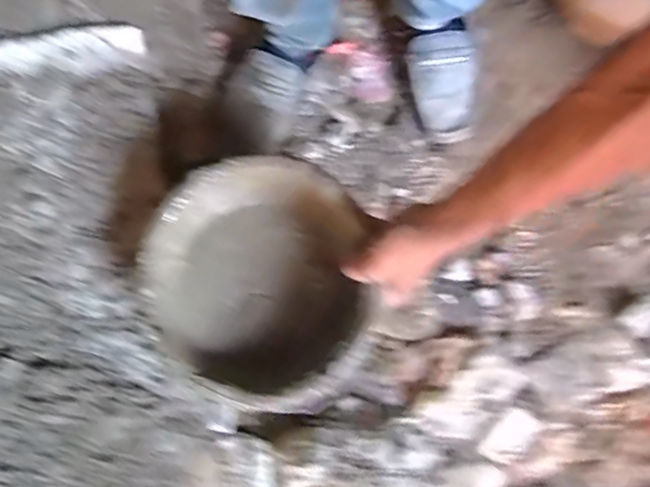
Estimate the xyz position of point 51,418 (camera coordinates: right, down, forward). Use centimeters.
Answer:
(-31.5, 20.1, 62.1)

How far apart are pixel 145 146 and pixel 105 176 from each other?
0.07 metres

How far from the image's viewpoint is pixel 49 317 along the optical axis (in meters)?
0.65

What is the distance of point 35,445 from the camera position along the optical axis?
605 mm

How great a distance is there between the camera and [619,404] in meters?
0.78

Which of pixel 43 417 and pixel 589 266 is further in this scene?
pixel 589 266

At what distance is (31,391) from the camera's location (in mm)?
620

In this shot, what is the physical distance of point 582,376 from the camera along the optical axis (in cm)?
76.5

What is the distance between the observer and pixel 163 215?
596 millimetres

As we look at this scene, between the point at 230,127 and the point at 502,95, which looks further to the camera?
the point at 502,95

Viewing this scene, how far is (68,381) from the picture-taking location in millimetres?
640

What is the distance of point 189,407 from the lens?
670mm

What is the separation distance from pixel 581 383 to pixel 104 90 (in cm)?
72.2

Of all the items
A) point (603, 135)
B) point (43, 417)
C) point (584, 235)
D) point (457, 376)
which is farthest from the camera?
point (584, 235)

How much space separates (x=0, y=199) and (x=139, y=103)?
21.2cm

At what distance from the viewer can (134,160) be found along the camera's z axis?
0.71m

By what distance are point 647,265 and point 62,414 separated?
2.613 ft

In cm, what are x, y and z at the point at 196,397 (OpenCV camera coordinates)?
(-15.7, 18.6, 67.3)

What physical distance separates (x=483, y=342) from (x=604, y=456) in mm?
218

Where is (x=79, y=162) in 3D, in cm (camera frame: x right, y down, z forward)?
(-31.4, -10.4, 67.9)

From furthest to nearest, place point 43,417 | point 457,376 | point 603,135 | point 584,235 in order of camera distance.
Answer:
point 584,235 → point 457,376 → point 43,417 → point 603,135

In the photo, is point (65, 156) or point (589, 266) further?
point (589, 266)

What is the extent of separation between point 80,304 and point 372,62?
0.55 meters
